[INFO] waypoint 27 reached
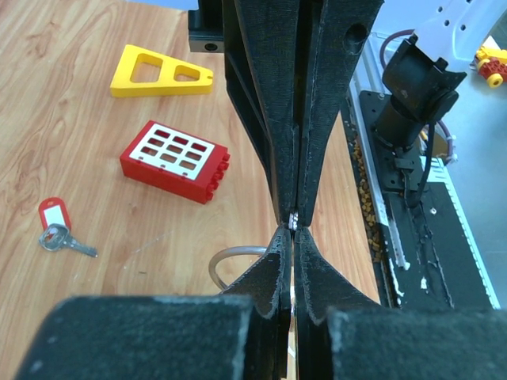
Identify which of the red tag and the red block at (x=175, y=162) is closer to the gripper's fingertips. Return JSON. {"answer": "red block"}
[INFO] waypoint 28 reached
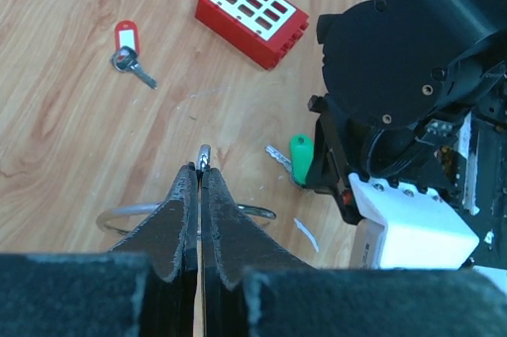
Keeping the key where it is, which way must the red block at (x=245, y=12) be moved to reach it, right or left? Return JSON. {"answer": "left"}
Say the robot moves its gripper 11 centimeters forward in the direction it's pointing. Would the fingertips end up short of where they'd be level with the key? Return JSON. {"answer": true}
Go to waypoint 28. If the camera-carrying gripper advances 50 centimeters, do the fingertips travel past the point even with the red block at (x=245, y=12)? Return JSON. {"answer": true}
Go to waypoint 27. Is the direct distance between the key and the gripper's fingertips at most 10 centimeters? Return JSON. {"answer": false}
